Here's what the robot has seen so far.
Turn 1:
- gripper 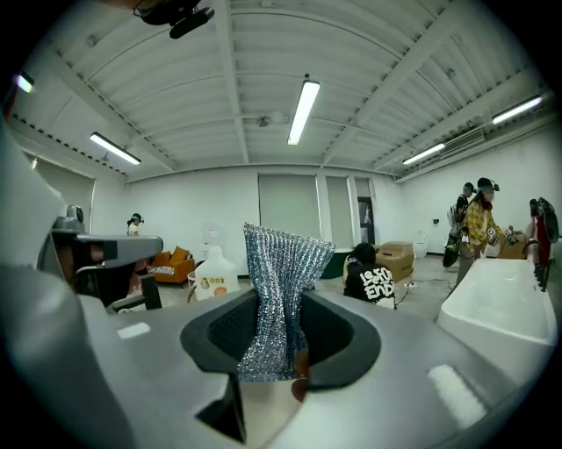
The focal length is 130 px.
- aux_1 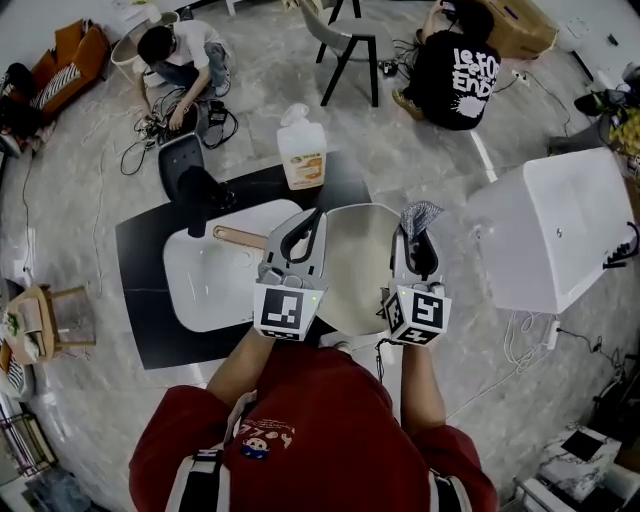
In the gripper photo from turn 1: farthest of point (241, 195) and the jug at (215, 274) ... point (241, 195)
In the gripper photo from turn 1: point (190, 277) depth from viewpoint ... 1.7 m
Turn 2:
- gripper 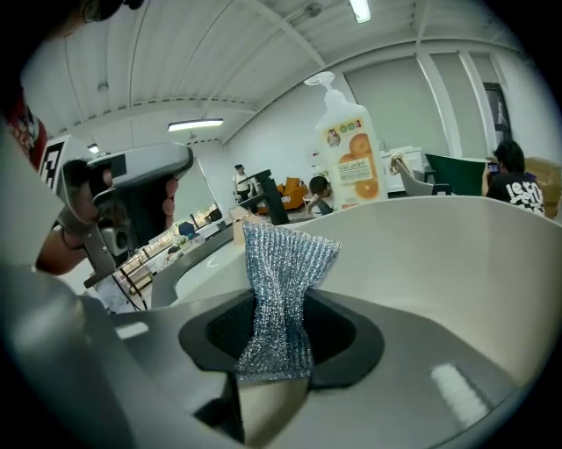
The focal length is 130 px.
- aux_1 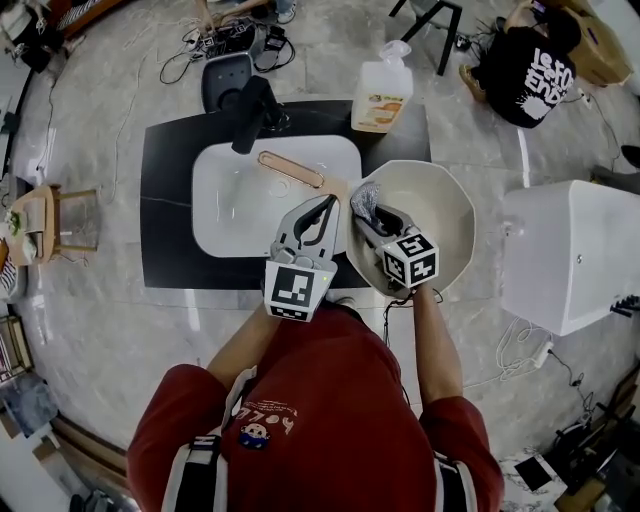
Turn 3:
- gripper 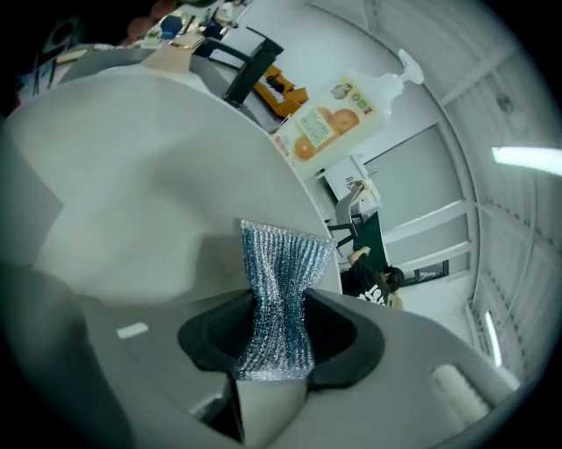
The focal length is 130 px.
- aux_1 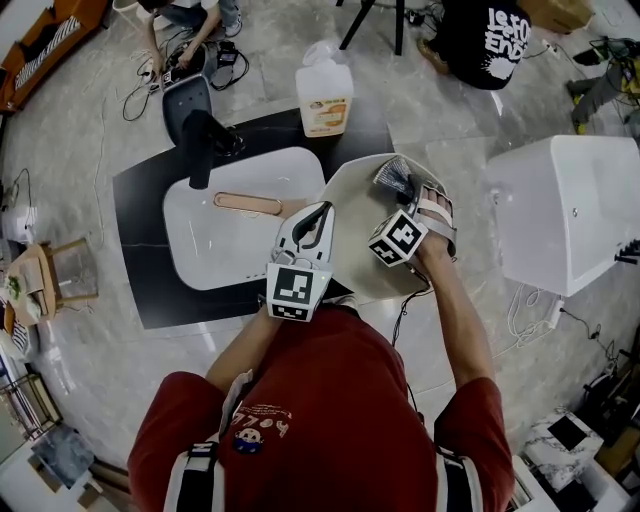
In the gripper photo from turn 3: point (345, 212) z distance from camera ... 0.9 m
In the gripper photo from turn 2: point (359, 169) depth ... 0.2 m
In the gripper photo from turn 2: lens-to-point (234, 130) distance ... 3.2 m
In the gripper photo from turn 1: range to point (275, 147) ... 2.6 m
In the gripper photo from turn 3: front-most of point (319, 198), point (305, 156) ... point (305, 156)
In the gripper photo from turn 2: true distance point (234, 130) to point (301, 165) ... 2.2 m
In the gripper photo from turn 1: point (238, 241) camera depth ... 2.9 m
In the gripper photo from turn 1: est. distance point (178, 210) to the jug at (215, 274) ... 3.3 m
